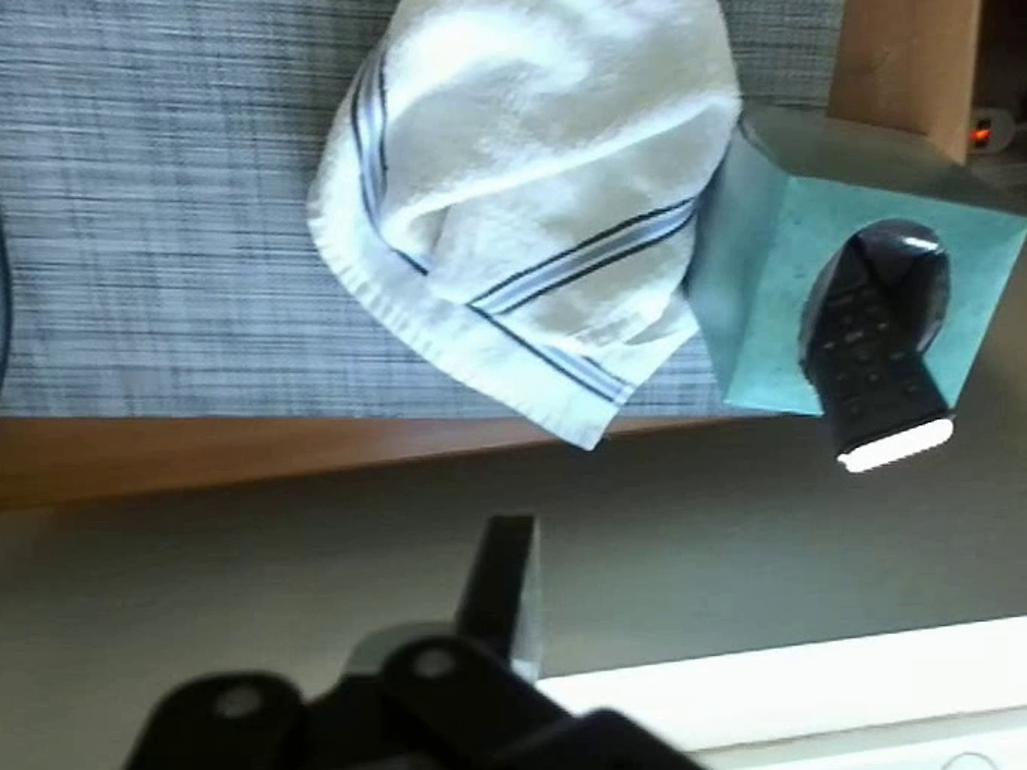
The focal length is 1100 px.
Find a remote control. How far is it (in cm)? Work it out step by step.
Position in the image: (878, 370)
Edge pixels: (829, 284), (905, 456)
Apparent size = sqrt((905 - 829)^2 + (456 - 284)^2) = 188 px
True size ≈ 8.7 cm
Depth = focal length * true size / apparent size = 1100 * 8.7 / 188 = 50.9 cm
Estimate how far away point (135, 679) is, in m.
0.625
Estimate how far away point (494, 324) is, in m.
0.602
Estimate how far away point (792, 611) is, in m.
0.642
